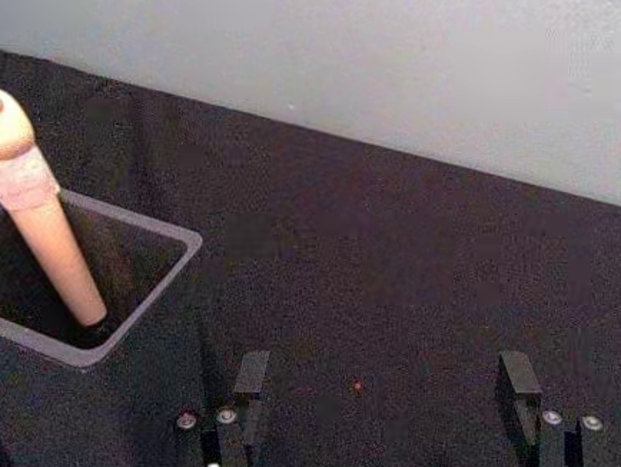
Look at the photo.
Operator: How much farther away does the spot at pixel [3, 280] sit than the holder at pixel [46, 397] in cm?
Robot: 2.8 cm
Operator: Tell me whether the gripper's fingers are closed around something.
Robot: No, there is nothing held between the fingers.
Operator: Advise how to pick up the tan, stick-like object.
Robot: Grip it firmly near its exposed upper part and lift it out along its length.
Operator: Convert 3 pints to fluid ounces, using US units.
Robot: 48 fluid ounces
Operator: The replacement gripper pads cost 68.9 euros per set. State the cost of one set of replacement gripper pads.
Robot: 68.9 euros
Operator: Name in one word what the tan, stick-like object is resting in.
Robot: Bin
